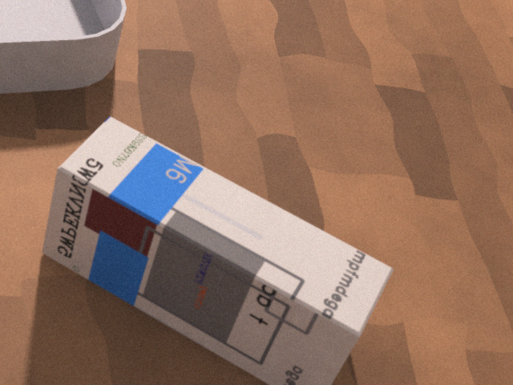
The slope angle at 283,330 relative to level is 90 degrees.
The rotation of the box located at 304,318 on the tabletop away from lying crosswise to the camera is 25 degrees.
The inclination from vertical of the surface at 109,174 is 90 degrees.
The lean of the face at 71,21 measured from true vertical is 90 degrees.
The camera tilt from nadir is 47 degrees.
